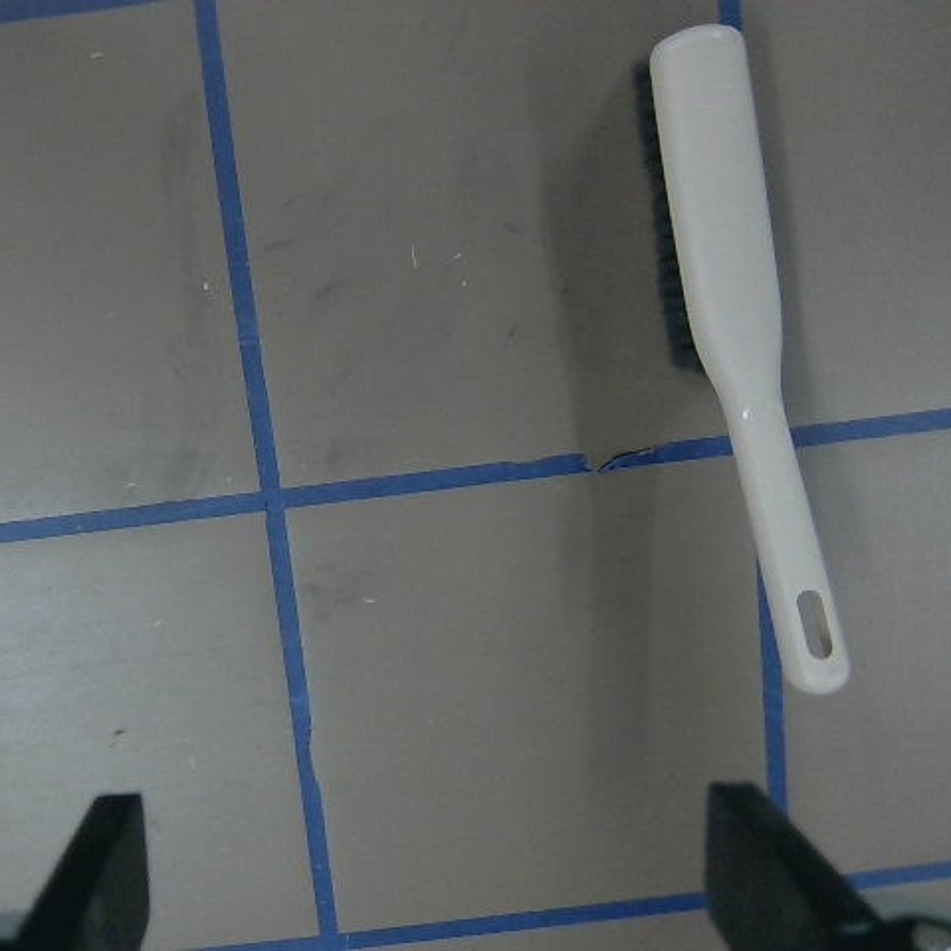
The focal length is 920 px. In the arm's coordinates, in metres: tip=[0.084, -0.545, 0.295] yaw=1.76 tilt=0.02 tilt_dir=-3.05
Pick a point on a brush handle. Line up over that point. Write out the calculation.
Brush handle: pixel (811, 648)
Spot straight below the gripper: (379, 547)
Offset right in the image ≈ 0.177 m
Offset up in the image ≈ -0.036 m
Image right, in the arm's axes = (cos(yaw), sin(yaw)) = (cos(1.76), sin(1.76)) = (-0.188, 0.982)
Image up, in the arm's axes = (-sin(yaw), cos(yaw)) = (-0.982, -0.188)
Move = offset right · image right + offset up · image up = 0.177 · (-0.188, 0.982) + (-0.036) · (-0.982, -0.188) = (0.002, 0.181) m
Target = tip + move = (0.084, -0.545) + (0.002, 0.181) = (0.086, -0.364) m
Length of the move = √(0.002² + 0.181²) = 0.181 m
Lined up before the move (within 0.02 m)? 0.181 ≥ 0.02, so no
